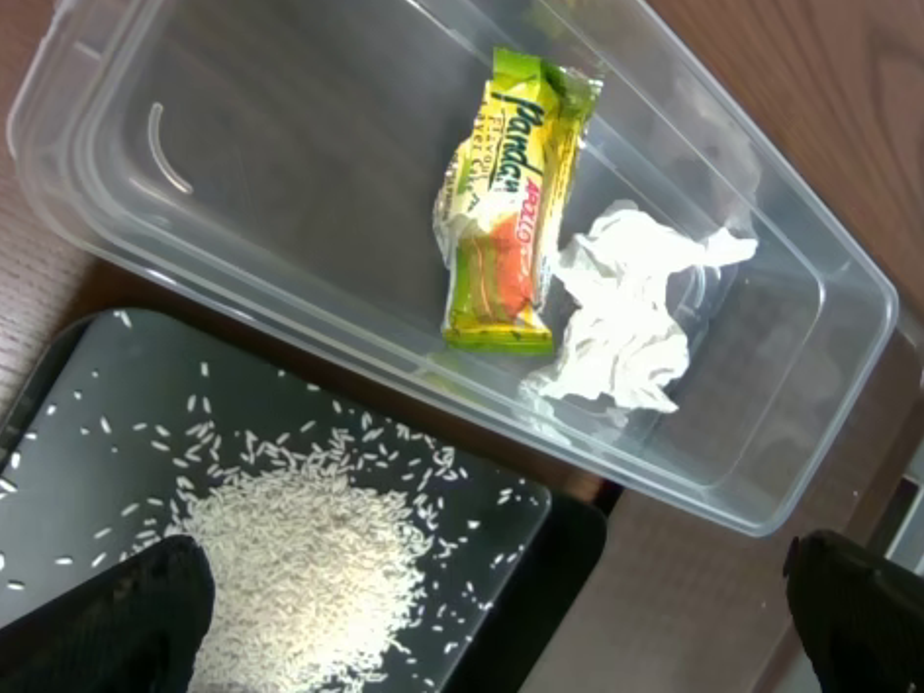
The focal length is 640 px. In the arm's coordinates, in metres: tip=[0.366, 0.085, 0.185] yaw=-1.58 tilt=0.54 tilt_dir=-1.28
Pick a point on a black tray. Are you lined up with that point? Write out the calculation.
Black tray: pixel (118, 370)
Where the gripper would land: (260, 304)
Offset right in the picture ≈ -0.052 m
Offset up in the picture ≈ -0.021 m
Picture right, in the arm's axes = (cos(yaw), sin(yaw)) = (cos(-1.58), sin(-1.58)) = (-0.009, -1.000)
Picture up, in the arm's axes = (-sin(yaw), cos(yaw)) = (1.000, -0.009)
Move = offset right × picture right + offset up × picture up = -0.052 × (-0.009, -1.000) + (-0.021) × (1.000, -0.009) = (-0.021, 0.052) m
Goal = tip + move = (0.366, 0.085) + (-0.021, 0.052) = (0.345, 0.137) m
Length of the move = √((-0.021)² + 0.052²) = 0.056 m
Lined up (within 0.02 m)? 0.056 ≥ 0.02, so no
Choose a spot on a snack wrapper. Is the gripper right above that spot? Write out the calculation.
Snack wrapper: pixel (509, 173)
Where the gripper would land: (260, 304)
Offset right in the picture ≈ 0.094 m
Offset up in the picture ≈ 0.050 m
Picture right, in the arm's axes = (cos(yaw), sin(yaw)) = (cos(-1.58), sin(-1.58)) = (-0.009, -1.000)
Picture up, in the arm's axes = (-sin(yaw), cos(yaw)) = (1.000, -0.009)
Move = offset right × picture right + offset up × picture up = 0.094 × (-0.009, -1.000) + 0.050 × (1.000, -0.009) = (0.049, -0.094) m
Goal = tip + move = (0.366, 0.085) + (0.049, -0.094) = (0.415, -0.009) m
Length of the move = √(0.049² + (-0.094)²) = 0.106 m
Lined up (within 0.02 m)? 0.106 ≥ 0.02, so no
